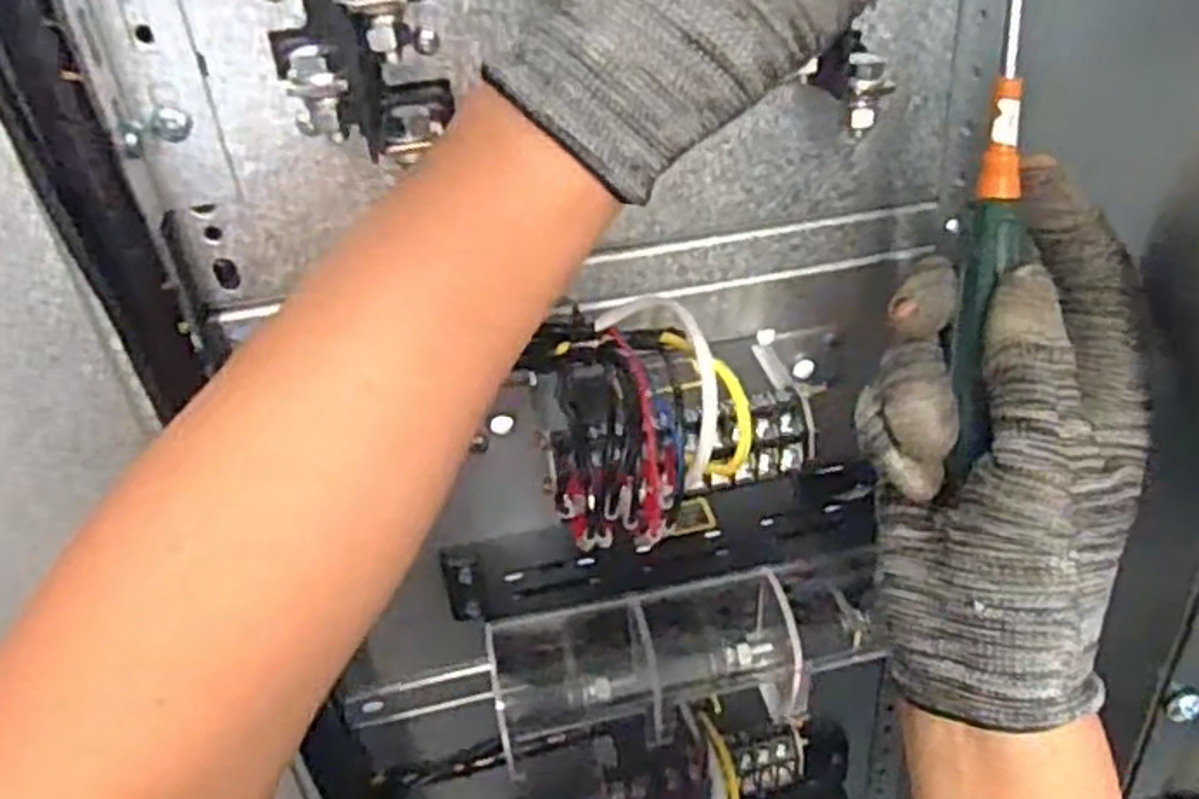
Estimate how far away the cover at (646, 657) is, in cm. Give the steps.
Endpoints: (489, 692), (803, 641)
Physical size ≈ 12.4 cm
Apparent size = √((803 − 489)² + (692 − 641)²) = 318 px
Focal length ≈ 970 px
Distance from the camera = focal length × physical size / apparent size = 970 × 12.4 / 318 = 37.8 cm
